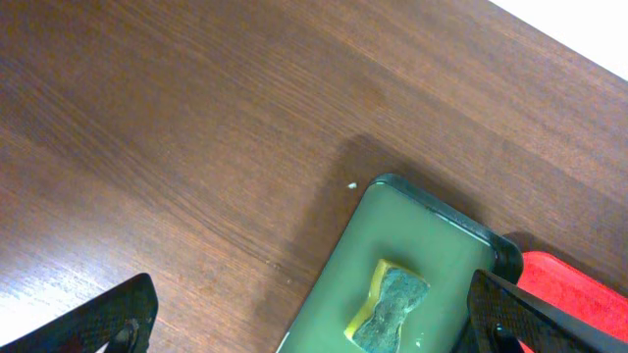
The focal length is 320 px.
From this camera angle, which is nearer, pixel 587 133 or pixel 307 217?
pixel 307 217

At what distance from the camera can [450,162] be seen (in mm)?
378

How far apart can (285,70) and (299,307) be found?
27.1 centimetres

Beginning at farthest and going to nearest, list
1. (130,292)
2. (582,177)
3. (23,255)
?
(582,177), (23,255), (130,292)

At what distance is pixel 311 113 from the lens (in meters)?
0.37

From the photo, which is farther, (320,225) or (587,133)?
(587,133)

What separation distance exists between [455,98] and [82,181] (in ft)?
1.44

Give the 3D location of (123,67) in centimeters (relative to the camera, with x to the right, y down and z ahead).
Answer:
(-21.9, -12.6, 36.1)

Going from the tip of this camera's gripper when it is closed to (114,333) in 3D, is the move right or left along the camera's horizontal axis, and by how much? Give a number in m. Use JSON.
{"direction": "left", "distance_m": 0.047}

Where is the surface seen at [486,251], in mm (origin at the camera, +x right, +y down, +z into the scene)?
(199, 86, 368)

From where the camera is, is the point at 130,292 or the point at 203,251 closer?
the point at 130,292

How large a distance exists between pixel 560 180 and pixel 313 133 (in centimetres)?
30.8

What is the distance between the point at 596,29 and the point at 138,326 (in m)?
0.52

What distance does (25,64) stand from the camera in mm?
353

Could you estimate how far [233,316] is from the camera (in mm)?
345

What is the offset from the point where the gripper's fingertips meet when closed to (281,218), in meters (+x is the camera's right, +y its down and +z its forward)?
(-0.037, 0.012, 0.263)

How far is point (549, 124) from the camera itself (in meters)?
0.39

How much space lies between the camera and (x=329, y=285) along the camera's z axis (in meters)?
0.35

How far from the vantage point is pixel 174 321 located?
1.117 feet

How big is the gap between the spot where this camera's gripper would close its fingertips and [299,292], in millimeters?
274

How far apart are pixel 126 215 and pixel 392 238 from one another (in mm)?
296

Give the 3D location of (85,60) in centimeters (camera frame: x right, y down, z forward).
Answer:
(-26.0, -13.3, 35.8)

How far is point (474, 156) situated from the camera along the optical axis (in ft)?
1.25

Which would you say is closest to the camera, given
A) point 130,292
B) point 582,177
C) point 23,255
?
point 130,292

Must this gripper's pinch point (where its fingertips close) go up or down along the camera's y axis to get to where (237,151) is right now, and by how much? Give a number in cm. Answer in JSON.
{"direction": "up", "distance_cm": 6.3}

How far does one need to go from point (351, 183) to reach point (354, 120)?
7.5cm

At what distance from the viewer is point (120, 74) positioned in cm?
36.0
